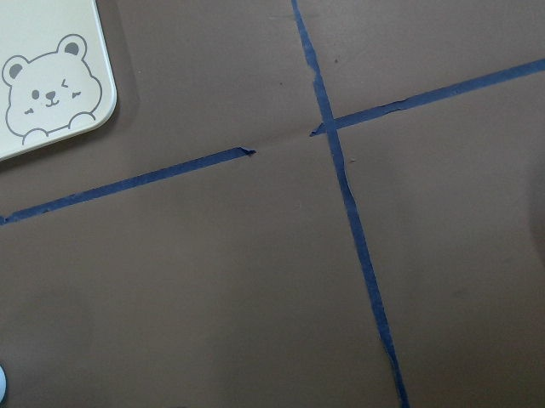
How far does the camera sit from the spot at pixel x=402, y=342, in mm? 340
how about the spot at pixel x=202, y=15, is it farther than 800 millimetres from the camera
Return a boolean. False
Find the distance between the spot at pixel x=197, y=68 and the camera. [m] 0.388
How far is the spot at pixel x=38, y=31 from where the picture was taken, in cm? 41.7
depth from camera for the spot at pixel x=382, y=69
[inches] 14.1
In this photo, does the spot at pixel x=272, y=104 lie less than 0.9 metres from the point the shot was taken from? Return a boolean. True
